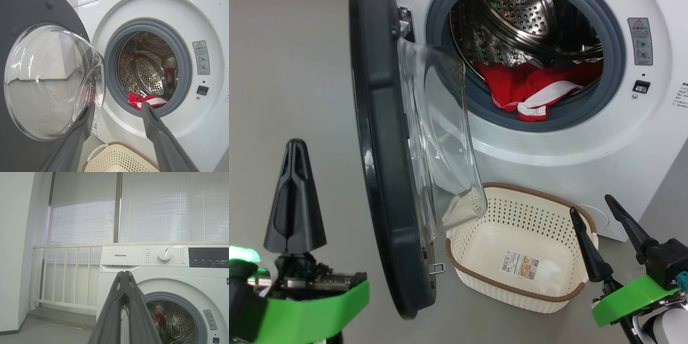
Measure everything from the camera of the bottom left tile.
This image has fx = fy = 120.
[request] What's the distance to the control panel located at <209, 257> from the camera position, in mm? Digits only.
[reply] 420
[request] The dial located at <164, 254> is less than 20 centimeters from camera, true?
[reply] nope
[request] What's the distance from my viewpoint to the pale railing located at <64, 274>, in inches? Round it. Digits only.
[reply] 63
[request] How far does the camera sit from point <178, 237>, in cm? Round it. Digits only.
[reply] 126
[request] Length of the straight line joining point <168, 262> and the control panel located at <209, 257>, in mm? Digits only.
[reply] 160
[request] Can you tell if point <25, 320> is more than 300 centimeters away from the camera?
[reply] nope
